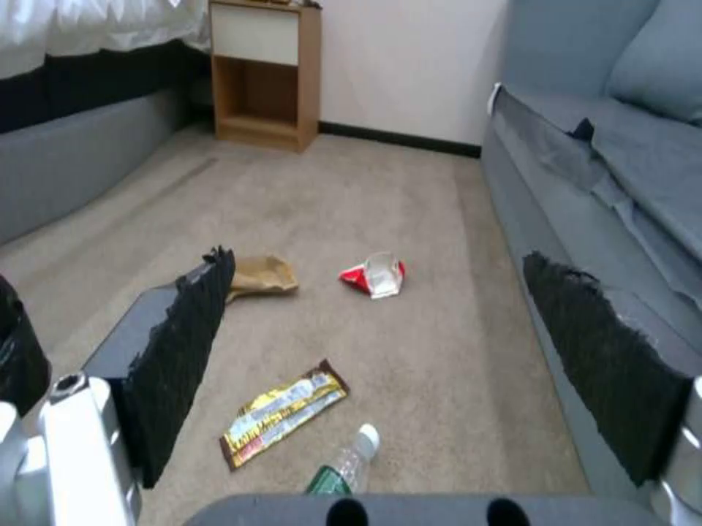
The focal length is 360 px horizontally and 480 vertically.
(1) Can you tell how far the surface at 288,98 is from the camera?
(A) 146 in
(B) 31 in
(C) 67 in
Solution: (C)
(2) Please report the distance between the lens and the surface at 12,182.
(A) 33 in
(B) 64 in
Solution: (A)
(3) So how far away from us is the surface at 415,59 in this picture?
(A) 125 in
(B) 64 in
Solution: (B)
